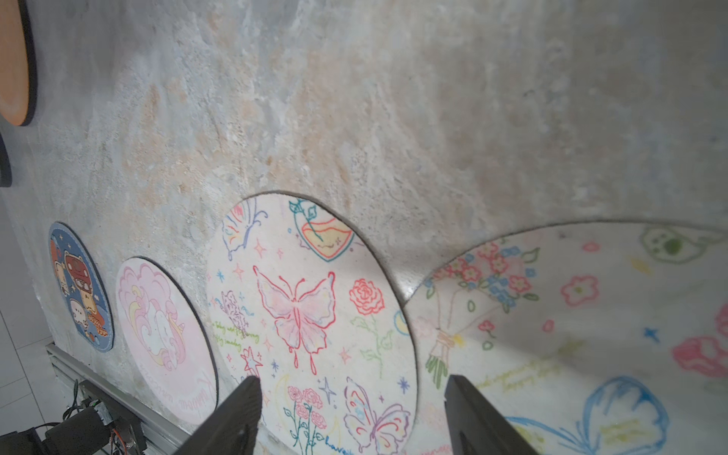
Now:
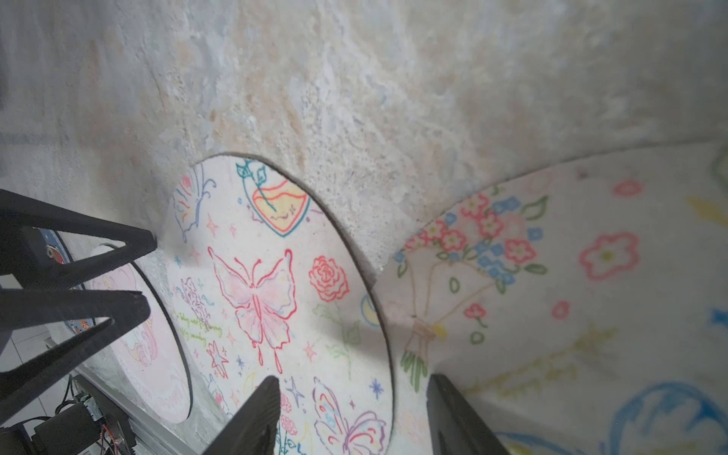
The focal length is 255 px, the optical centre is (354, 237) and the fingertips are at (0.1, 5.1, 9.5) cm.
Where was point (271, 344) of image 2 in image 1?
[308, 350]
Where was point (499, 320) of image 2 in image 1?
[504, 333]
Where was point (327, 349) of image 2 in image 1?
[361, 353]
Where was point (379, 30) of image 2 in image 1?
[418, 120]
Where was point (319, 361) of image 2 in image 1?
[352, 364]
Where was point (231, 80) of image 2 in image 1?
[289, 137]
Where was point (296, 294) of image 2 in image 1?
[336, 308]
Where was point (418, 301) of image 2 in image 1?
[442, 317]
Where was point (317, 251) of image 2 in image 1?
[358, 275]
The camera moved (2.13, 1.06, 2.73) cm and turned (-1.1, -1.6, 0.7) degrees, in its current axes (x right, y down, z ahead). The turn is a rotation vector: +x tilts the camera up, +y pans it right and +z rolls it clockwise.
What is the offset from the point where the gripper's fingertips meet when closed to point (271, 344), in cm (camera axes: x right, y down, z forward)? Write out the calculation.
Same point in image 1: (308, 350)
Lens distortion: small
Without the rotation = (308, 350) rotated by (1.1, 1.6, -0.7) degrees = (317, 344)
Shift in x = 317 - 271 = 46 px
Pixels from centre = 317 - 354 = -37 px
Depth = (focal length · move right - pixels from centre · move ahead) / shift = (255 · 2.13 - (-37) · 2.73) / 46 = (543.15 - (-101.01)) / 46 = 644.16 / 46 = 14.0 cm
Right of the camera ≈ -4.5 cm
Down from the camera ≈ 5.5 cm
From the fingertips = (right, down, depth) - fingertips = (-4.5, 5.5, 14.0) - (0.1, 5.1, 9.5) = (-4.6, 0.4, 4.5) cm
Between the fingers? no
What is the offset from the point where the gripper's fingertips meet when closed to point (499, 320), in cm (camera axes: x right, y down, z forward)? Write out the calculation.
Same point in image 1: (504, 333)
Lens distortion: small
Without the rotation = (504, 333) rotated by (1.1, 1.6, -0.7) degrees = (514, 327)
Shift in x = 514 - 499 = 15 px
Pixels from centre = 514 - 354 = 160 px
Depth = (focal length · move right - pixels from centre · move ahead) / shift = (255 · 2.13 - 160 · 2.73) / 15 = (543.15 - 436.8) / 15 = 106.35 / 15 = 7.1 cm
Right of the camera = (x - centre x) · depth / focal length = (499 - 354) · 7.1 / 255 = 4.0 cm
Down from the camera = (y - centre y) · depth / focal length = (320 - 237) · 7.1 / 255 = 2.3 cm
From the fingertips = (right, down, depth) - fingertips = (4.0, 2.3, 7.1) - (0.1, 5.1, 9.5) = (3.9, -2.8, -2.4) cm
Between the fingers? no
